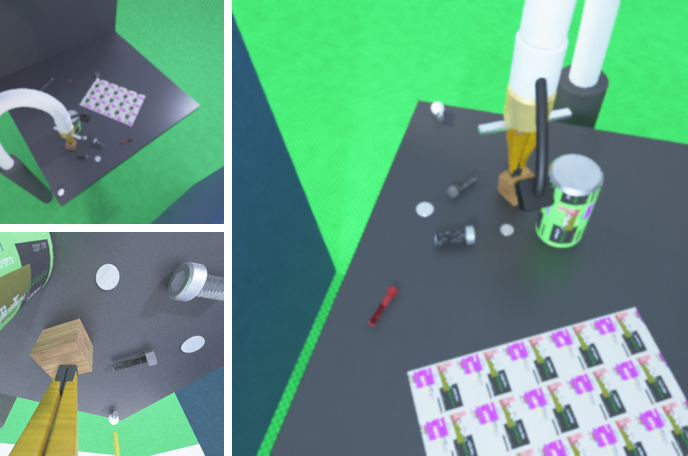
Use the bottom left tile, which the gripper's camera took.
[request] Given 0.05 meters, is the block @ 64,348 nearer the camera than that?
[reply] no
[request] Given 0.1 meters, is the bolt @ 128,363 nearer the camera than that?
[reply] no
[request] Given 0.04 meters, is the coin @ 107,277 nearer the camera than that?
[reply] no
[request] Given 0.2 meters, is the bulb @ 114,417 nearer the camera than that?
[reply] no
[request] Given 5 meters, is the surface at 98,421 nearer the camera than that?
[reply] yes
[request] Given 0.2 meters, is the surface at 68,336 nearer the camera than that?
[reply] yes
